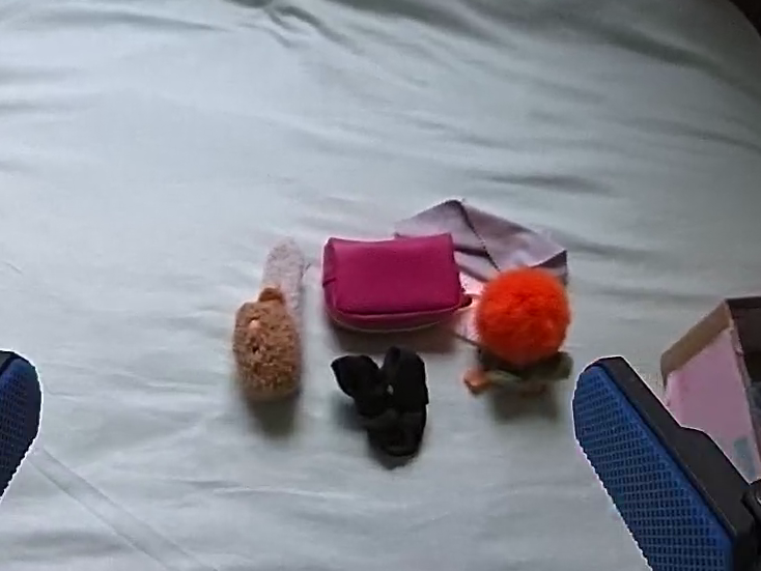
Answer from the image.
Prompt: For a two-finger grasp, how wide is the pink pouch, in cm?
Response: 6.4 centimeters, roughly.

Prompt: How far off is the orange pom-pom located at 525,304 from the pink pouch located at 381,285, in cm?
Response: approx 10.0 centimeters

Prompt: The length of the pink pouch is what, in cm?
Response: Roughly 9.6 centimeters.

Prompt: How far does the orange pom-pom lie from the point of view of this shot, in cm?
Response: About 40.6 centimeters.

